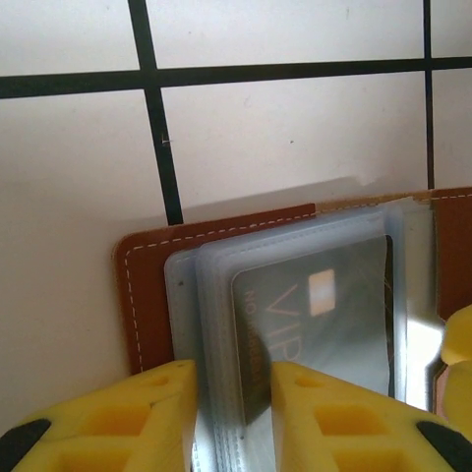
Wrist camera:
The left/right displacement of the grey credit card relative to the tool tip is 1 in right.
